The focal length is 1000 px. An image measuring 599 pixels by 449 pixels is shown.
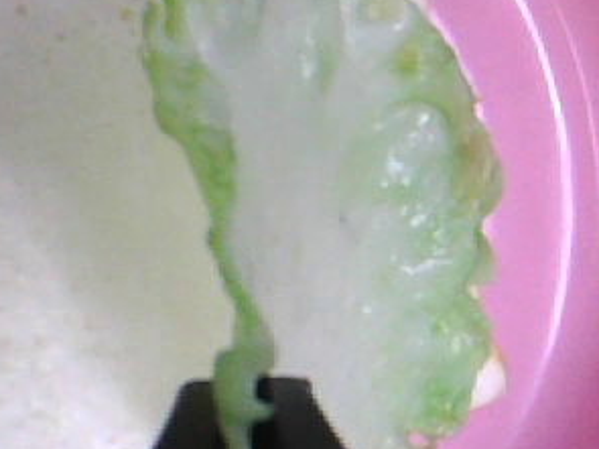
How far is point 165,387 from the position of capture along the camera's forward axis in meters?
0.17

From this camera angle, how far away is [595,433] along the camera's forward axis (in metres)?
0.22

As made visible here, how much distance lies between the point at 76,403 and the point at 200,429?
6.7 cm

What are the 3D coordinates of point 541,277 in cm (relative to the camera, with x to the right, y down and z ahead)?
(5.2, 1.1, 22.3)

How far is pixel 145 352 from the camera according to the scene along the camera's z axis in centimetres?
16.6

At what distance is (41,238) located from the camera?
153 mm

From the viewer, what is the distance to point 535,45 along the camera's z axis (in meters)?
0.20

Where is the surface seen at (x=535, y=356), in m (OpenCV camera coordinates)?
(0.052, 0.029, 0.226)

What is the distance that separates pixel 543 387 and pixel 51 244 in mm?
122

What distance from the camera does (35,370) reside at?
0.16 m

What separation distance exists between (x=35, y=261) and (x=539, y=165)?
0.11m

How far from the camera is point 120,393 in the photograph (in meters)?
0.17

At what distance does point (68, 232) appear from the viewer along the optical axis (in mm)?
155

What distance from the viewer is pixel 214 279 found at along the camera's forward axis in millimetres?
168

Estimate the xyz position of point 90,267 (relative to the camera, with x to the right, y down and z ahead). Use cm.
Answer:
(-3.3, 0.7, 15.8)
